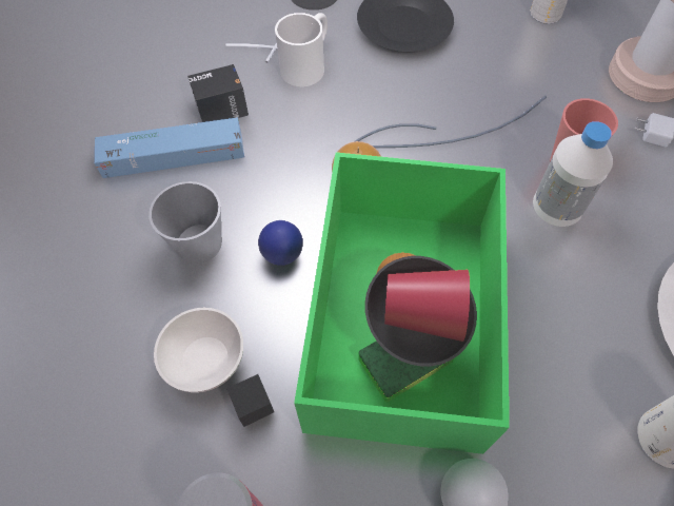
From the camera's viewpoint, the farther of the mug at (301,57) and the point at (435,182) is the mug at (301,57).
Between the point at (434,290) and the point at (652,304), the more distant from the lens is the point at (652,304).
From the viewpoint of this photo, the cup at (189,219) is 30.8in away.
